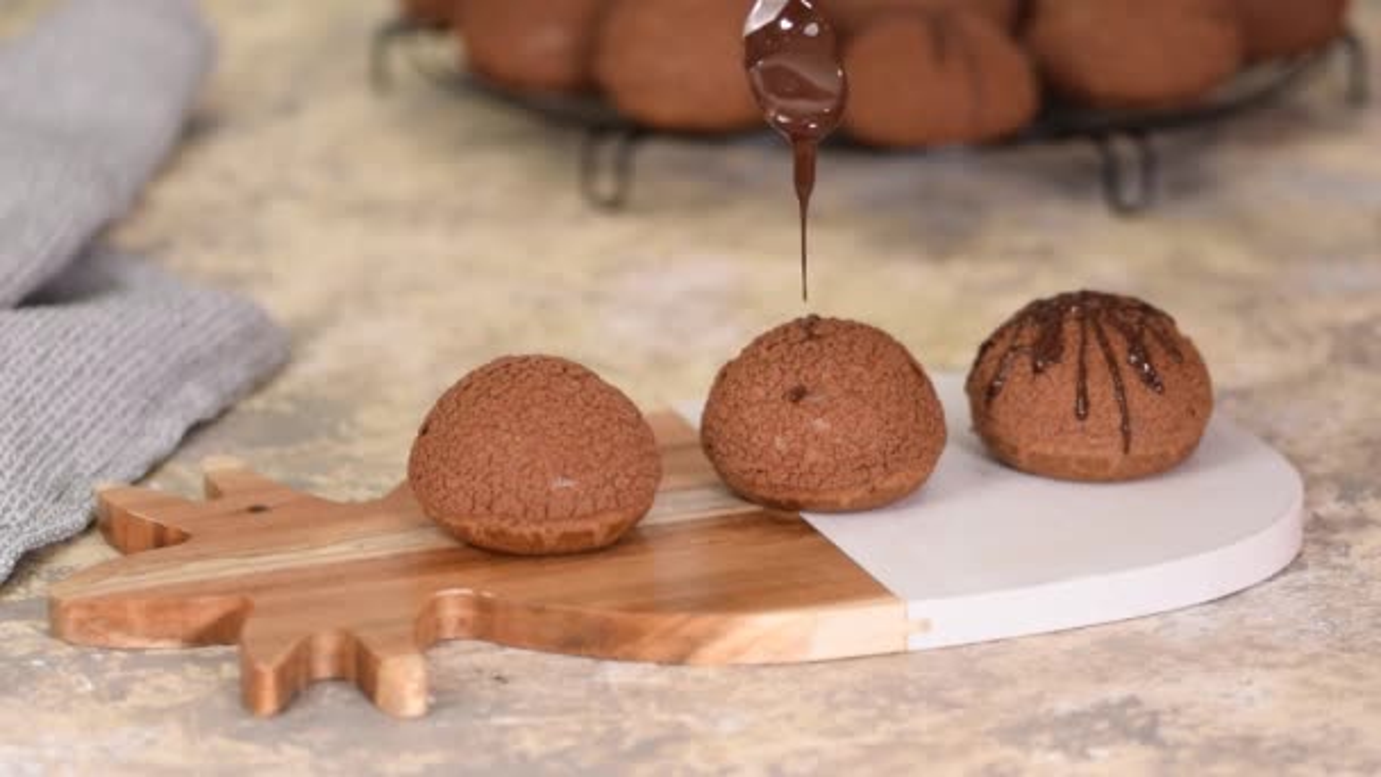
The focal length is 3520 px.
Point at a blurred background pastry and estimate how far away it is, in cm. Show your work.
Pixel: (936, 80)
Endpoints: (850, 78), (1034, 82)
Size in the image = √((1034 − 850)² + (82 − 78)²) = 184 px
Real size ≈ 6.2 cm
Depth = focal length × real size / size in the image = 3520 × 6.2 / 184 = 118.6 cm
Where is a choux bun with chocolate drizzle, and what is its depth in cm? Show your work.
Pixel: (1091, 389)
Endpoints: (968, 385), (1211, 394)
Size in the image = √((1211 − 968)² + (394 − 385)²) = 243 px
Real size ≈ 6.6 cm
Depth = focal length × real size / size in the image = 3520 × 6.6 / 243 = 95.6 cm
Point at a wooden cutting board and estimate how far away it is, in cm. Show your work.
Pixel: (678, 566)
Endpoints: (51, 603), (1295, 539)
Size in the image = √((1295 − 51)² + (603 − 539)²) = 1246 px
Real size ≈ 32.1 cm
Depth = focal length × real size / size in the image = 3520 × 32.1 / 1246 = 90.7 cm
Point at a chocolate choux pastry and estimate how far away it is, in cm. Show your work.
Pixel: (534, 460)
Endpoints: (412, 453), (659, 464)
Size in the image = √((659 − 412)² + (464 − 453)²) = 247 px
Real size ≈ 6.4 cm
Depth = focal length × real size / size in the image = 3520 × 6.4 / 247 = 91.2 cm
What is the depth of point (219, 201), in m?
1.327
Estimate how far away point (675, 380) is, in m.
1.119
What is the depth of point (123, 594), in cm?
89.5
